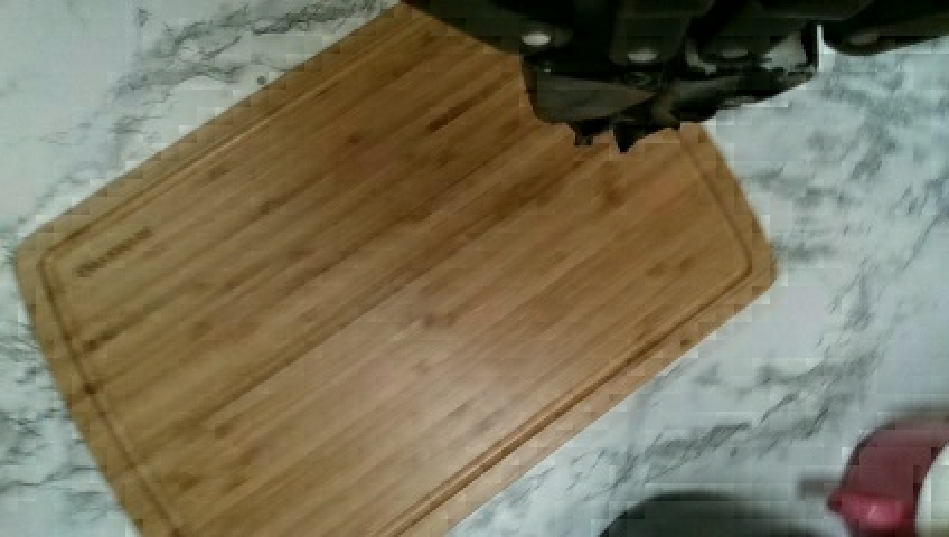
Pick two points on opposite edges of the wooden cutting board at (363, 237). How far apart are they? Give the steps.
True size ≈ 29.2 cm
Opposite edges: (270, 87), (513, 477)
Apparent size = sqrt((513 - 270)^2 + (477 - 87)^2) = 460 px
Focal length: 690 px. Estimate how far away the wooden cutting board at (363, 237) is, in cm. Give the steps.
Depth = focal length * true size / apparent size = 690 * 29.2 / 460 = 43.8 cm
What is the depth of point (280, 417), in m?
0.415
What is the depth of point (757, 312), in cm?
46.2
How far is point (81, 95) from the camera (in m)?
0.458
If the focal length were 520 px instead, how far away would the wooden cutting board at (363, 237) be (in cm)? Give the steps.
Depth = focal length * true size / apparent size = 520 * 29.2 / 460 = 33.0 cm
